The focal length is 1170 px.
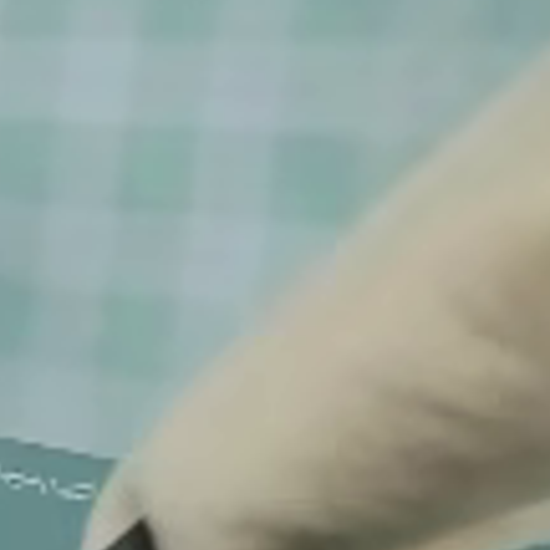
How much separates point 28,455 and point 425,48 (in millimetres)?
270

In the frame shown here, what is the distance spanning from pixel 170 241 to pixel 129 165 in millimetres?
42

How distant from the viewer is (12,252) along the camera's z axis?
0.568 m

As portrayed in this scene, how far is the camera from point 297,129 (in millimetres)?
504

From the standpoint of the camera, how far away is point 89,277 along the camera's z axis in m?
0.549

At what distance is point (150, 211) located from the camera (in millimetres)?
536

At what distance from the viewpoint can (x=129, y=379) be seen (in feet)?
1.769

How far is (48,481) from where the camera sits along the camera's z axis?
1.837 feet

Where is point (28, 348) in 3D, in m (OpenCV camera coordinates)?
(-0.121, 0.036, 0.564)

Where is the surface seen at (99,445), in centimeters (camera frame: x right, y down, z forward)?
(-8.3, 8.1, 54.6)

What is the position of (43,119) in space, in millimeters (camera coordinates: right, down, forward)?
(-112, -75, 559)

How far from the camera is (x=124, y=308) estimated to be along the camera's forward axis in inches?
21.26

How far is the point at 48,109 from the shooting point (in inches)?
21.96

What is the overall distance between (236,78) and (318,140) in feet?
0.156

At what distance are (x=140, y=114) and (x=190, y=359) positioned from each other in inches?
4.53

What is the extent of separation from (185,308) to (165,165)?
6.6 centimetres

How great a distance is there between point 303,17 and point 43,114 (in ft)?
0.458

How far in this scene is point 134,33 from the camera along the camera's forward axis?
21.09 inches
